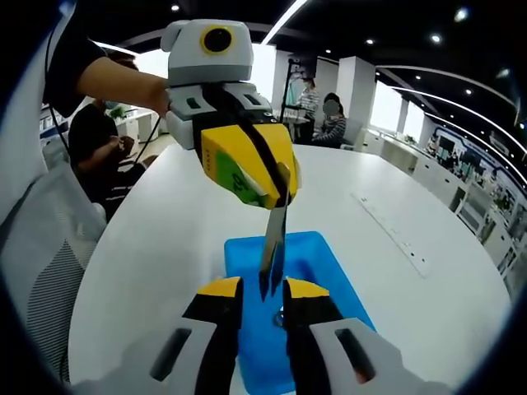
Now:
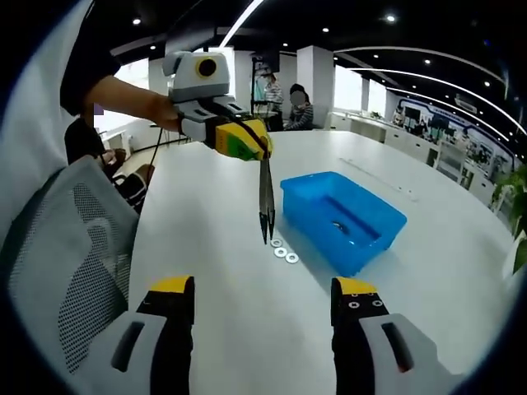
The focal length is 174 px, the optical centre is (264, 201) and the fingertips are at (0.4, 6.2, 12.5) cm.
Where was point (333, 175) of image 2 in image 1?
[318, 238]
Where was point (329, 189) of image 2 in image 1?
[310, 255]
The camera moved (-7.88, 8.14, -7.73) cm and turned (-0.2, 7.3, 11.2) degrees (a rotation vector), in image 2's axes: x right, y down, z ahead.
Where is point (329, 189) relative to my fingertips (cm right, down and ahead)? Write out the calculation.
In image 1: (310, 255)
Lens distortion: small
With the camera's turn undone = (310, 255) rotated by (0.2, -7.3, -11.2) degrees = (296, 245)
Shift in y = 245 − 189 = 56 px
Pixels from centre = 245 − 201 = 44 px
Depth = (focal length × move down − pixels from centre × move ahead) ÷ shift = (174 × 8.14 − 44 × (-7.73)) ÷ 56 = (1416.36 − (-340.12)) ÷ 56 = 1756.48 ÷ 56 = 31.4 cm
Right of the camera ≈ 12.5 cm
Down from the camera ≈ -2.2 cm
Offset = (right, down, depth) − fingertips = (12.5, -2.2, 31.4) − (0.4, 6.2, 12.5) = (12.1, -8.4, 18.9) cm
Would the fingertips close on that exact spot? no
